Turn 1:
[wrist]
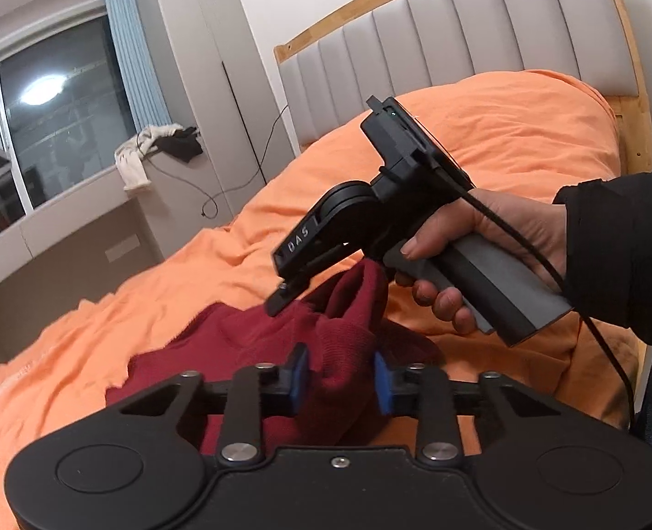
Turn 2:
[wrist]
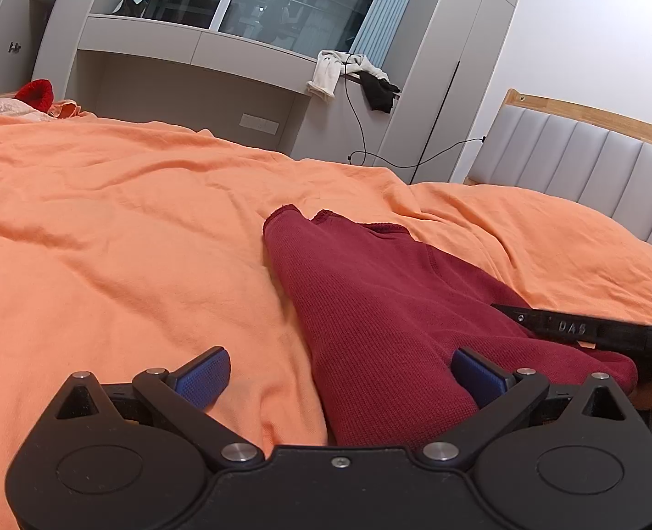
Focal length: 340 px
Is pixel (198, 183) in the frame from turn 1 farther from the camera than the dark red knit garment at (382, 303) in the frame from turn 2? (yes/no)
yes
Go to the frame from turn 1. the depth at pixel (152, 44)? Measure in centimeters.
approx. 171.6 cm
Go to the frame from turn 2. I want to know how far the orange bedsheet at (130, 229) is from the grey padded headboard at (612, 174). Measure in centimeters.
approx. 129.5 cm
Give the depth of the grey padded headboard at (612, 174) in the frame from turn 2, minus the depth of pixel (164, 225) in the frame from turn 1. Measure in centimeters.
-86.4 cm
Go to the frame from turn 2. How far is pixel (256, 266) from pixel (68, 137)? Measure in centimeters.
approx. 38.1 cm
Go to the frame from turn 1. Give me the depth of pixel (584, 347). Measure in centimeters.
approx. 19.9 cm
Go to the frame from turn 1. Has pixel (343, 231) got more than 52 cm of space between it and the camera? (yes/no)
no
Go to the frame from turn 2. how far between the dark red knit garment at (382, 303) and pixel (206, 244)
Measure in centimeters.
approx. 14.1 cm
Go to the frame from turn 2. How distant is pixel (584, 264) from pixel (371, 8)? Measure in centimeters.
approx. 220.4 cm
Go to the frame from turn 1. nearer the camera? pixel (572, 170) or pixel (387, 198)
pixel (387, 198)
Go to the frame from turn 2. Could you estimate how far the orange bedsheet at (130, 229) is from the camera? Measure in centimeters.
approx. 22.2 cm
